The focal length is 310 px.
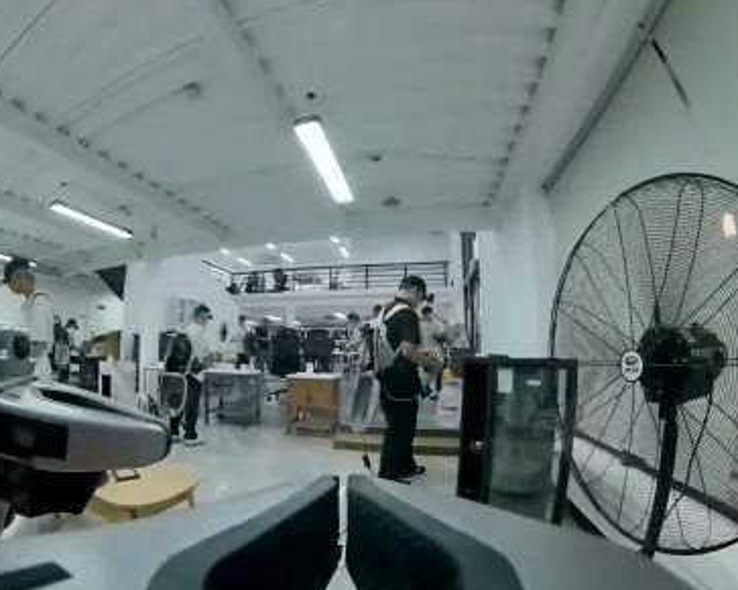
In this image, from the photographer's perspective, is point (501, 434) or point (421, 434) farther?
point (421, 434)

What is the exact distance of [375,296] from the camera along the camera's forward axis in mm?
4602

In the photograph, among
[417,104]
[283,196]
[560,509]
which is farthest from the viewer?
[283,196]

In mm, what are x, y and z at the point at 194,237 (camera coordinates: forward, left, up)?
(4161, 2562, 907)

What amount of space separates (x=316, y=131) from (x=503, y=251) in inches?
95.98

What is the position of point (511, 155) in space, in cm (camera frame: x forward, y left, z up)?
(266.8, -131.7, 130.5)

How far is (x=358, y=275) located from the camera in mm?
4798

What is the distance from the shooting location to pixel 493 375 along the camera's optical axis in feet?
4.218

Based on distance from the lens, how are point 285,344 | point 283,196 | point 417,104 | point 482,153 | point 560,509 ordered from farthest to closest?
point 285,344 → point 283,196 → point 482,153 → point 417,104 → point 560,509

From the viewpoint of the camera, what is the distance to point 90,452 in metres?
0.109

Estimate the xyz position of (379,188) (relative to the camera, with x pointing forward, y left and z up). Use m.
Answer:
(3.360, -0.118, 1.179)

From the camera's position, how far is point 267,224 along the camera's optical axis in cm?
407.2

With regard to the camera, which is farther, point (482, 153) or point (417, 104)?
point (482, 153)

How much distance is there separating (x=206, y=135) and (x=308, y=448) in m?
3.159

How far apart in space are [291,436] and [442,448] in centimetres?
176.9

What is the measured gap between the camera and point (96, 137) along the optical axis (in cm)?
197.8

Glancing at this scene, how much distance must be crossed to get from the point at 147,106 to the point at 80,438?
107.50 inches

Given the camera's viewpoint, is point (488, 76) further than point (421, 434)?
No

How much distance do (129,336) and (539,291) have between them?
18.764 ft

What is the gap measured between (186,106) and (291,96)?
31.43 inches

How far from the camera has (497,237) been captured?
3.649 m

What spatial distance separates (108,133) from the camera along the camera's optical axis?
197.7 cm

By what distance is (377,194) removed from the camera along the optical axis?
3503 millimetres
